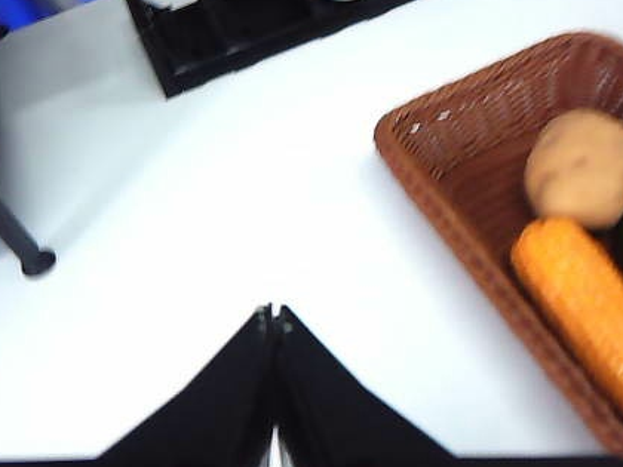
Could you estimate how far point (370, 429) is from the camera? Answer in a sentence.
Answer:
Seen from the camera, point (370, 429) lies at a depth of 8.6 cm.
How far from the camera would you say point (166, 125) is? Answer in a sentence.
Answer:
The camera sees point (166, 125) at a depth of 61.4 cm.
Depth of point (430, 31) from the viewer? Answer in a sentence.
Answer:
From the lens, point (430, 31) is about 63.0 cm away.
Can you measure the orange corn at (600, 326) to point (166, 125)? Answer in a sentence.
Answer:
From the orange corn at (600, 326) to point (166, 125) it is 40.4 cm.
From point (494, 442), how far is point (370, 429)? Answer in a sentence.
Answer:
The distance of point (494, 442) from point (370, 429) is about 34.9 cm.
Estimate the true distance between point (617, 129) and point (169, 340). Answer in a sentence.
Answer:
Between point (617, 129) and point (169, 340), the distance is 33.3 cm.
